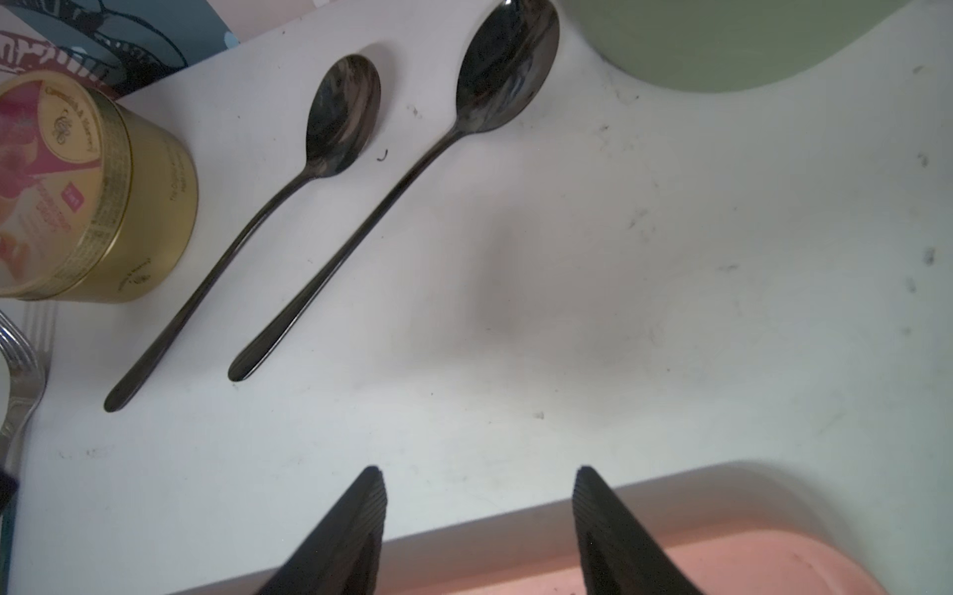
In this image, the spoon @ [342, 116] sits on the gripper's left.
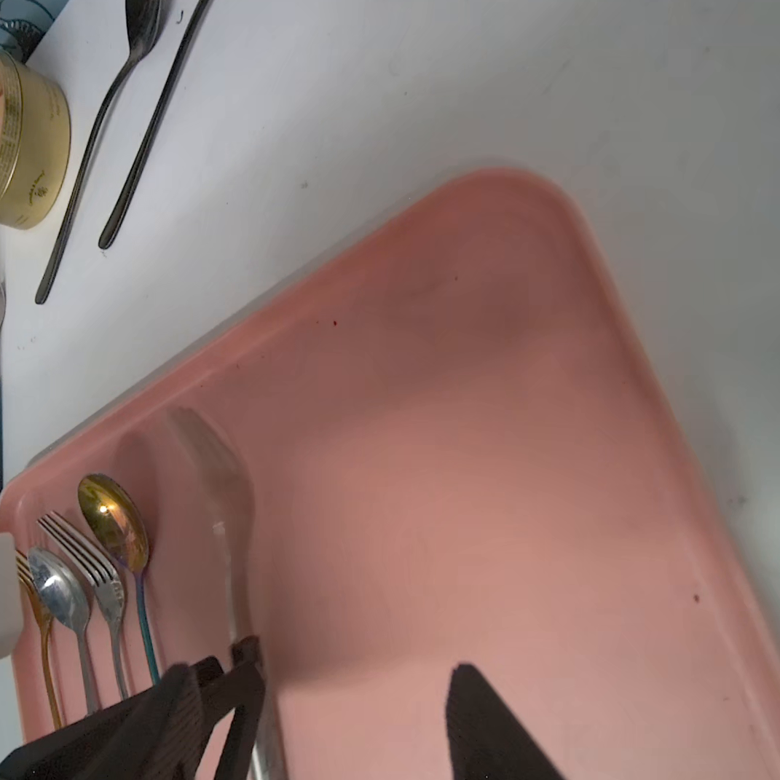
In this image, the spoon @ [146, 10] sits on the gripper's left.
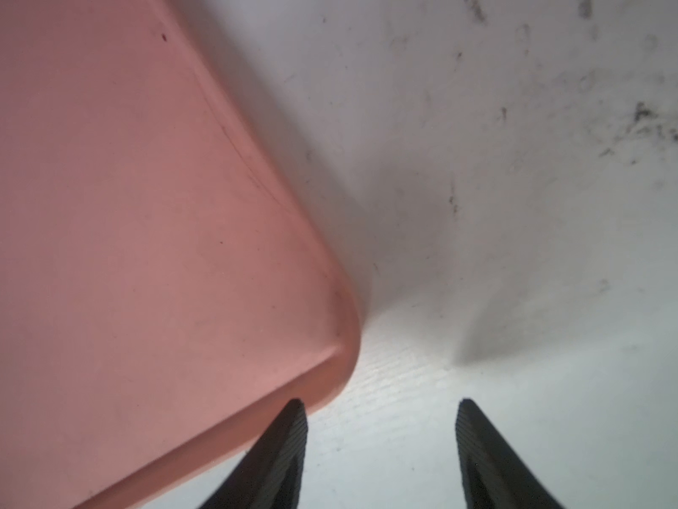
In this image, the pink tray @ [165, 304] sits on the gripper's left.
